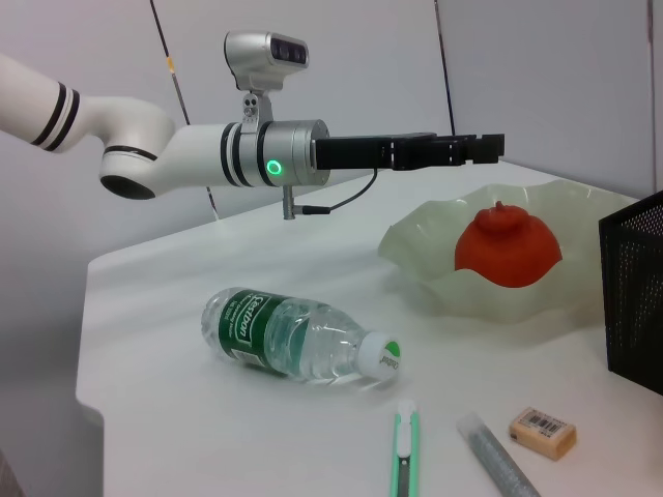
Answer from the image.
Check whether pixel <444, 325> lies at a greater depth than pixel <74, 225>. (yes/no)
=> no
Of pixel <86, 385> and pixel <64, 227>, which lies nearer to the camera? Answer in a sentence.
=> Weighing pixel <86, 385> against pixel <64, 227> for camera distance, the nearer is pixel <86, 385>.
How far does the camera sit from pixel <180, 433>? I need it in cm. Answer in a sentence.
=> From the lens, pixel <180, 433> is about 46.0 cm away.
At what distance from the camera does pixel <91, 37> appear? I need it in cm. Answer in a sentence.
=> The scene depth at pixel <91, 37> is 84.2 cm.
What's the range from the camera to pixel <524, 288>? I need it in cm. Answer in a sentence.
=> Measured from the camera, pixel <524, 288> is 45.4 cm away.
